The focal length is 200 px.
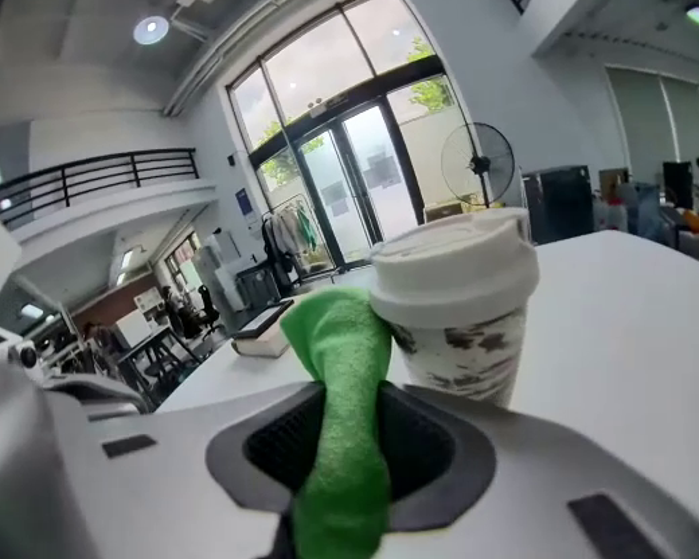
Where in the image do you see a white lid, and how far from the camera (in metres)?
[457,305], 0.070 metres

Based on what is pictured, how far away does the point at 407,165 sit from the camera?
265.4cm

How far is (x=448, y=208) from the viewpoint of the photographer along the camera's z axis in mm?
2322

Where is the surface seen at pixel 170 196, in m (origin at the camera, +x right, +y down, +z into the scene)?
(-3.253, -1.499, 2.824)

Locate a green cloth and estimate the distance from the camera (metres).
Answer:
(343,436), 0.084 metres

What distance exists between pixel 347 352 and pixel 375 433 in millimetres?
45

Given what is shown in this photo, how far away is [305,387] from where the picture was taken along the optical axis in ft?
0.310

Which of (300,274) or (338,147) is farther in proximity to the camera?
(300,274)

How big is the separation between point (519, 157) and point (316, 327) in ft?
10.236

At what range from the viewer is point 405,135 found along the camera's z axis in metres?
2.500

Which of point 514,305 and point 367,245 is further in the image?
point 367,245

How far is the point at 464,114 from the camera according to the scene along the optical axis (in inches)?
79.03

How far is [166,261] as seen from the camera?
4.784m

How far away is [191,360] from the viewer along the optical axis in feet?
5.555

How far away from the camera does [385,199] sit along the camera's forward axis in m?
3.005

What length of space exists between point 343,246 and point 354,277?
581 millimetres

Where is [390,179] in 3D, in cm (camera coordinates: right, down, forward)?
(61.6, -151.3, 284.6)

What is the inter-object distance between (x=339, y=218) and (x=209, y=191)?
285.5cm

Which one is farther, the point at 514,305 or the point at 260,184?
the point at 260,184
